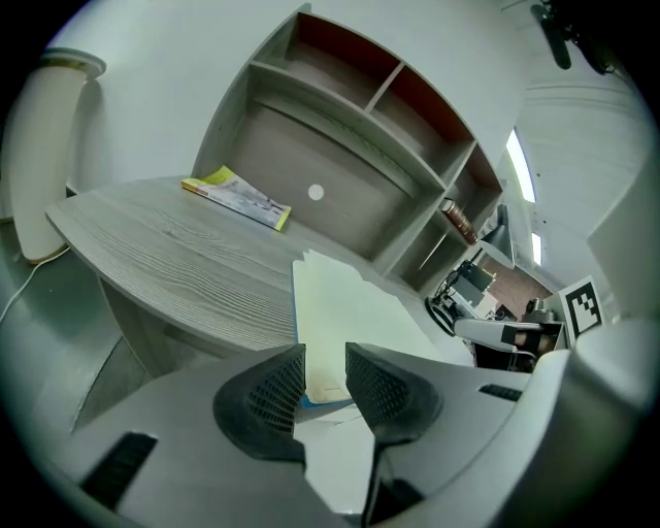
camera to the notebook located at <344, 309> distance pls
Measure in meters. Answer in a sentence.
Measured from the camera, the notebook located at <344, 309> is 0.223 m away.
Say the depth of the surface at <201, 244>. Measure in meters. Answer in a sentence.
The surface at <201, 244> has a depth from the camera of 0.167 m.
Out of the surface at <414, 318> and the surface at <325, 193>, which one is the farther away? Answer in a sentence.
Between the surface at <414, 318> and the surface at <325, 193>, the object deeper in the scene is the surface at <325, 193>.
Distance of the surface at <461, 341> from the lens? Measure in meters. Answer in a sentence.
Relative to the camera, the surface at <461, 341> sits at a depth of 0.411 m.
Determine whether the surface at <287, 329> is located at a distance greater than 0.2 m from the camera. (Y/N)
N.
